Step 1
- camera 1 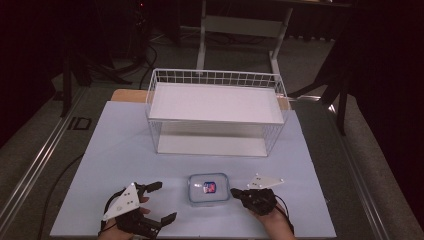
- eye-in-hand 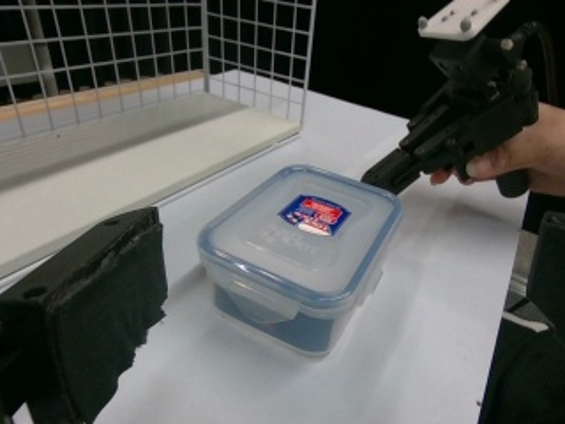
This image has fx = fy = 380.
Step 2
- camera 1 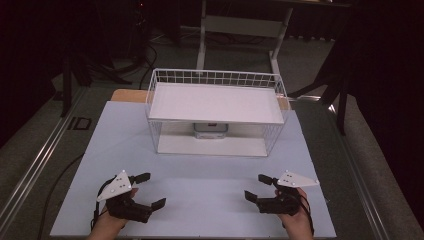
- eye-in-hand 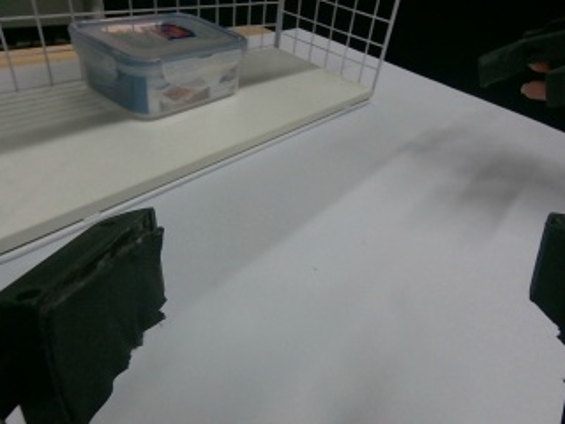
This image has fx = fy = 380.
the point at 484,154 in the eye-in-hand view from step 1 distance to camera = 26.5 centimetres.
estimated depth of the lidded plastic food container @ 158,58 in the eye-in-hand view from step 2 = 28.0 centimetres.
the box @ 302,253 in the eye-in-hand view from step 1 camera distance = 19.9 centimetres.
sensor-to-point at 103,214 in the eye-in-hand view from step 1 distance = 27.7 centimetres.
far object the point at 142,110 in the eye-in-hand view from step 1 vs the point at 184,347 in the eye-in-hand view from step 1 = The point at 142,110 in the eye-in-hand view from step 1.
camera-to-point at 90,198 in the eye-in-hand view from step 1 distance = 29.2 centimetres.
